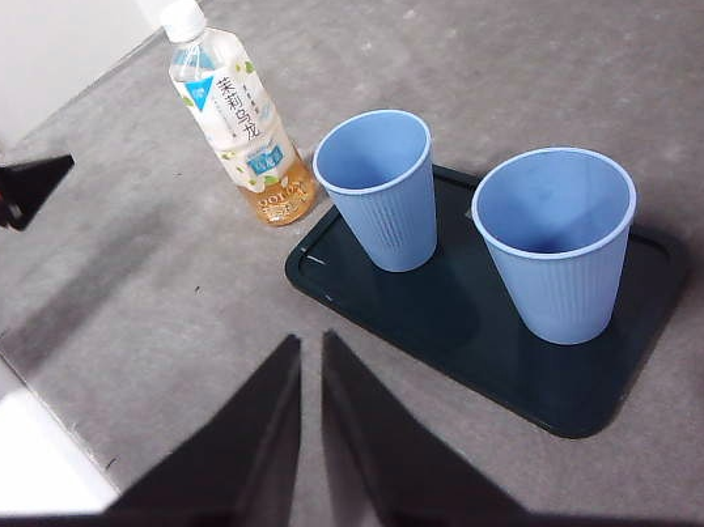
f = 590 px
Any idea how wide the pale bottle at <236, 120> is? 5.9 cm.
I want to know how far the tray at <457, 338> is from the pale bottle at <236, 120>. 22.4 cm.
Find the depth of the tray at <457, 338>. 40.2 cm.
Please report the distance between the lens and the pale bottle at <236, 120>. 44.5 cm.
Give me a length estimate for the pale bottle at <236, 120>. 21.0 cm.
